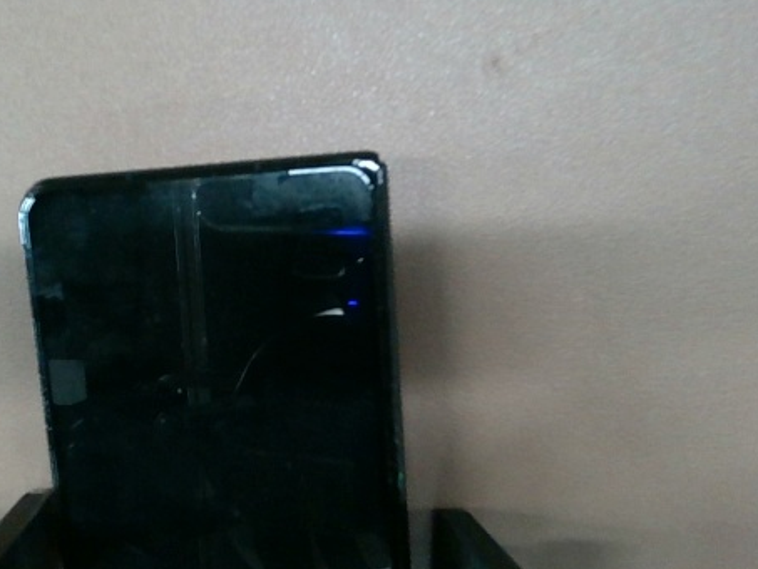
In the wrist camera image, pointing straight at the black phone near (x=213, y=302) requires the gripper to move up.
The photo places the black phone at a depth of 11.8 cm.
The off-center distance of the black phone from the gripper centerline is 0.4 cm left.
